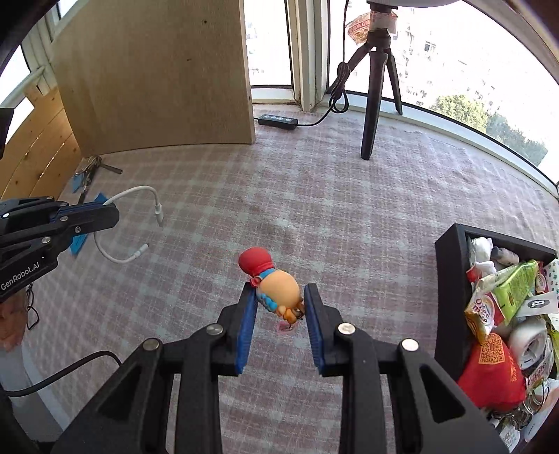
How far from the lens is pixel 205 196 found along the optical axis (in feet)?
0.876

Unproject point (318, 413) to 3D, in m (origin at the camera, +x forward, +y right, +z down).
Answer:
(0.142, 0.035, 0.165)

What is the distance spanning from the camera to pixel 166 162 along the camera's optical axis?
12.33 inches

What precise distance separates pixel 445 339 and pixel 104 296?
1.321ft

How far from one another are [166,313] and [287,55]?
444 millimetres

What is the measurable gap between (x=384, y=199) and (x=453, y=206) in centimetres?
11.5

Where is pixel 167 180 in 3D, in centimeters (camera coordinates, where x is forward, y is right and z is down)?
(29.1, -17.2, -8.0)

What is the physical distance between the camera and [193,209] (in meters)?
0.258

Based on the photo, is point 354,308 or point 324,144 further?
point 324,144

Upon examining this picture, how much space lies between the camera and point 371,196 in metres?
0.245

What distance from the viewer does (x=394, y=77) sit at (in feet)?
0.735

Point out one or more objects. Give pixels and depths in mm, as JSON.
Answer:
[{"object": "black container", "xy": [451, 297], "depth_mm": 154}]

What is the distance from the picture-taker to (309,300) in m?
0.103

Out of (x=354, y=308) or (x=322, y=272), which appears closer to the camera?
(x=354, y=308)

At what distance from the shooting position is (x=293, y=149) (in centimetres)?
29.3

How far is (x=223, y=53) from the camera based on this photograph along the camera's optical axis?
0.648ft

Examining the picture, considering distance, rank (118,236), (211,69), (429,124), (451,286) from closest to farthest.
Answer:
1. (451,286)
2. (211,69)
3. (118,236)
4. (429,124)

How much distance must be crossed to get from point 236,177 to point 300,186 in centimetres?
8.7
